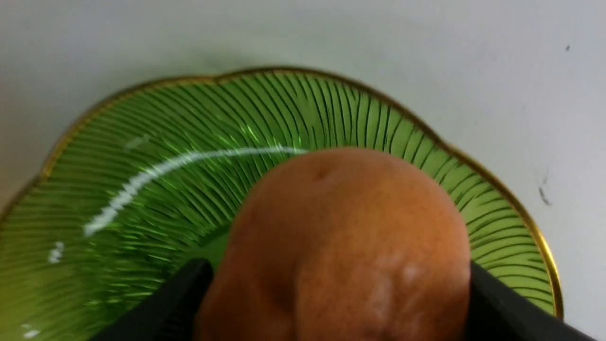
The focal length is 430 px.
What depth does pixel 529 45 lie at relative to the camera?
0.653 feet

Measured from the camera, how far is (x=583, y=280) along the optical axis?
0.196 meters

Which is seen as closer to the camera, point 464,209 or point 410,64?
point 464,209

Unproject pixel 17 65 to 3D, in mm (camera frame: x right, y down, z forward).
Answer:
(-188, -72, 274)

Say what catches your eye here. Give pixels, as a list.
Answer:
- green plate (189,142)

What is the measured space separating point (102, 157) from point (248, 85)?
69 millimetres

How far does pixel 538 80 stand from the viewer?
0.198 m

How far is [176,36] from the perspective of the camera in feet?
0.804

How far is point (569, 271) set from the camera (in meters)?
0.197

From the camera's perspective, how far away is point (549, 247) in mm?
198

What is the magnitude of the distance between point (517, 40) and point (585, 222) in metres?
0.089

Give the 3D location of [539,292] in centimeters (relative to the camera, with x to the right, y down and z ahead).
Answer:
(8.9, 4.5, 16.8)

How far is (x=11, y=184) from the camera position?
26.8 cm

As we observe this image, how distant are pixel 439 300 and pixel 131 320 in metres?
0.060

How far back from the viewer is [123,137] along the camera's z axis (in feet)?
0.585

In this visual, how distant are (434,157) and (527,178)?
5.7cm

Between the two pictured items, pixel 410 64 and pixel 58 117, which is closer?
pixel 410 64

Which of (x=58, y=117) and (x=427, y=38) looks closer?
(x=427, y=38)
